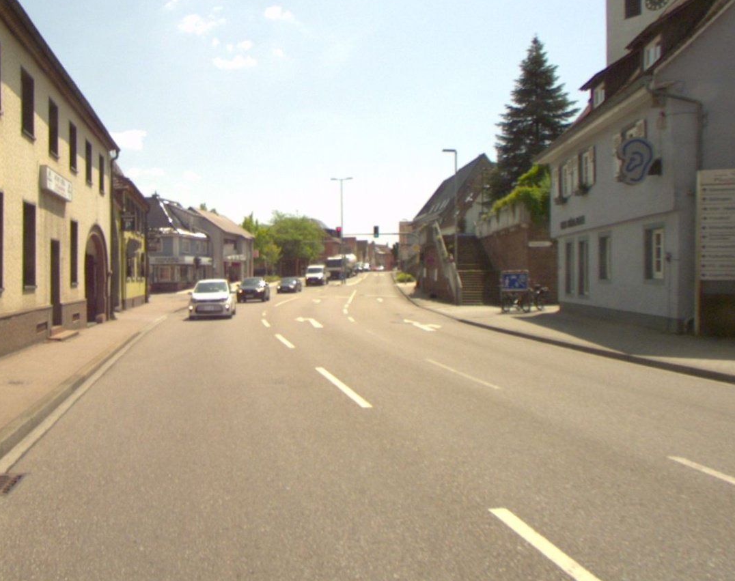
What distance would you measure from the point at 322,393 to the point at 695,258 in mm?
10664

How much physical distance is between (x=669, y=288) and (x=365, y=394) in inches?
414

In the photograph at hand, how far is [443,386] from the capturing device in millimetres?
9386

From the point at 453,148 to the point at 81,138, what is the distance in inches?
899

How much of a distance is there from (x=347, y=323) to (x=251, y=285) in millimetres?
20927

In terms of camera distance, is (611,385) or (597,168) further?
(597,168)

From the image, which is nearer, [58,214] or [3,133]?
[3,133]

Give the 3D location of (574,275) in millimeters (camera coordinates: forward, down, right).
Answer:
(24818, -536, 6571)

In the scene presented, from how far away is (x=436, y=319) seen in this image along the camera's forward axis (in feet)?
77.1

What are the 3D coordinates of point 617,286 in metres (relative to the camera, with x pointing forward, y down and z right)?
(20.01, -0.13, 6.35)

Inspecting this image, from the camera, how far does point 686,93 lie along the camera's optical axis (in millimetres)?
16042

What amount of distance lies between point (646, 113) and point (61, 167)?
14161 millimetres

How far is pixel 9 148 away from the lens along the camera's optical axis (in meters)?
9.62

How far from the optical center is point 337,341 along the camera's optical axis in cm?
1487

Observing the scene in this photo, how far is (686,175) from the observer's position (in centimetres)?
1609

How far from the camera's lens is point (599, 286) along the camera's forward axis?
850 inches

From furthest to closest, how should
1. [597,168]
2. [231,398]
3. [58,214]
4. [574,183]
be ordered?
1. [574,183]
2. [597,168]
3. [58,214]
4. [231,398]

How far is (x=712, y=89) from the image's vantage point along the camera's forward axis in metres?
16.0

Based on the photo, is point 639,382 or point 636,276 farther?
point 636,276

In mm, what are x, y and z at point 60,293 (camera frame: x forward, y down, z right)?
(13430, 83, -7319)

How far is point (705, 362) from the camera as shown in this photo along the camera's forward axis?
12600 mm

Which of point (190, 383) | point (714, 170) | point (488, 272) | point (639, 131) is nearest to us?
point (190, 383)

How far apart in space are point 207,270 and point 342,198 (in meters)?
18.5
